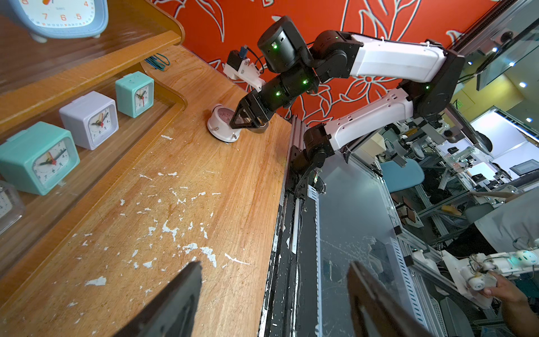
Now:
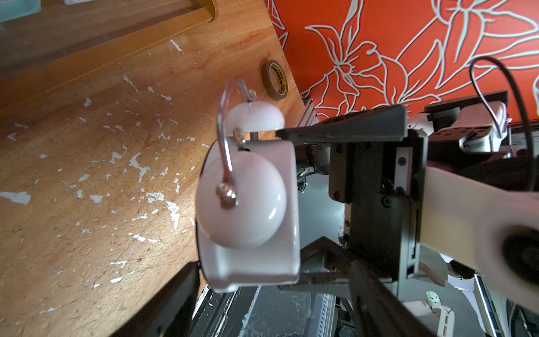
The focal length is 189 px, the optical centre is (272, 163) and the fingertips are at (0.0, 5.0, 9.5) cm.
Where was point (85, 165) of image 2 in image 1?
[133, 243]
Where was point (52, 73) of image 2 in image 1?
[96, 192]
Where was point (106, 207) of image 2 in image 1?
[157, 268]
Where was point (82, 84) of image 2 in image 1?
[116, 192]
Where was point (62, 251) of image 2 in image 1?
[136, 311]
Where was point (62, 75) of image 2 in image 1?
[102, 190]
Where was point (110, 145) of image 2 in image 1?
[145, 223]
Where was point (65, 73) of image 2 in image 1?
[103, 189]
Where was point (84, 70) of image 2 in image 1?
[113, 181]
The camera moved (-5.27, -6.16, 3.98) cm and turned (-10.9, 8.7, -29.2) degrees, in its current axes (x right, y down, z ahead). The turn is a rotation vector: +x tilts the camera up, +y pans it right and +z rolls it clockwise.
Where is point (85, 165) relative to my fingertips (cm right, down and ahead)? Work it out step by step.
Match in image 1: (133, 243)
Lens distortion: small, but non-square pixels can throw off triangulation
Estimated depth ≈ 19.9 cm
Right of the camera = (x - centre x) × depth / focal length = (85 - 272) × 19.9 / 189 = -19.7 cm
Down from the camera = (y - centre y) × depth / focal length = (165 - 163) × 19.9 / 189 = 0.2 cm
Offset = (right, down, depth) - fingertips = (-19.7, 0.2, 19.9) - (0.0, 5.0, 9.5) = (-19.7, -4.8, 10.4) cm
Would the fingertips close on that exact spot? no
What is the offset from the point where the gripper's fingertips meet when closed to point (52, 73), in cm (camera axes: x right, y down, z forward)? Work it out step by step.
Match in image 1: (96, 192)
Lens distortion: small, but non-square pixels can throw off triangulation
Estimated depth ≈ 17.1 cm
Right of the camera ≈ -20.0 cm
Down from the camera ≈ -7.5 cm
Offset = (right, down, depth) - fingertips = (-20.0, -7.5, 17.1) - (0.0, 5.0, 9.5) = (-20.0, -12.5, 7.6) cm
Would the fingertips close on that exact spot? no
